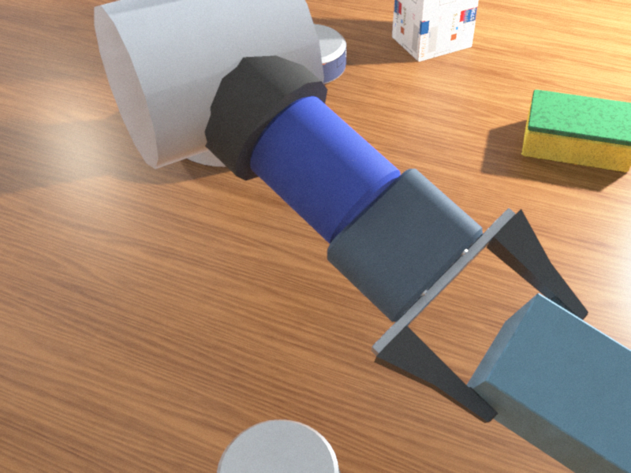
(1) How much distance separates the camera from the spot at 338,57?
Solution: around 82.2 cm
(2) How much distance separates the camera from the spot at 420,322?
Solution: around 59.6 cm
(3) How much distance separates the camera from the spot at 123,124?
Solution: around 79.0 cm
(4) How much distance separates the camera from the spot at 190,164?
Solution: around 74.2 cm
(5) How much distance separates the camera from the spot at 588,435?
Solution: around 37.8 cm
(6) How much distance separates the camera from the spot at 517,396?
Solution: around 38.4 cm
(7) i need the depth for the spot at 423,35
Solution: around 84.4 cm
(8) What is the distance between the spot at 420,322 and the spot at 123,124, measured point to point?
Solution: around 39.4 cm
